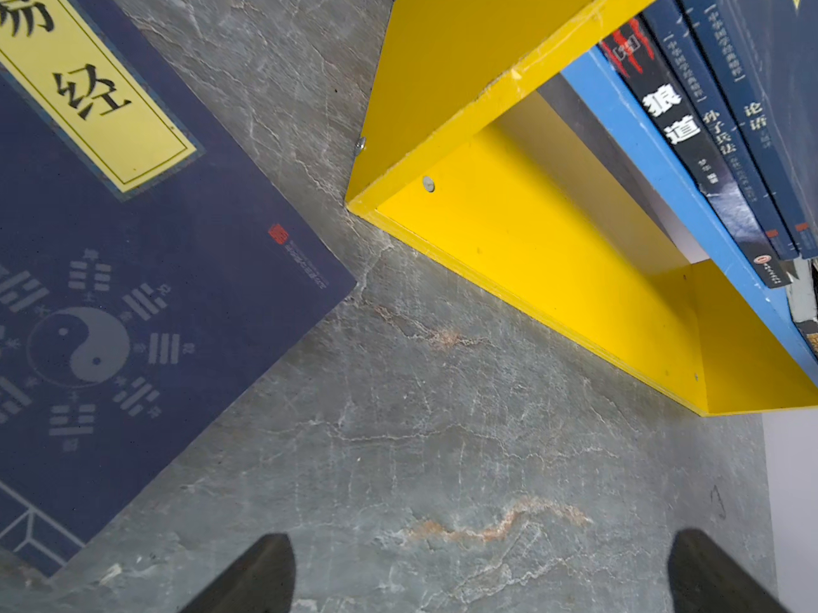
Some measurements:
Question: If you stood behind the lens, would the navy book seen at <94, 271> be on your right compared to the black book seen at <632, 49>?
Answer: No

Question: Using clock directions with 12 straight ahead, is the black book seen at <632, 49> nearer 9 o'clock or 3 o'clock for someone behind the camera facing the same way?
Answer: 3 o'clock

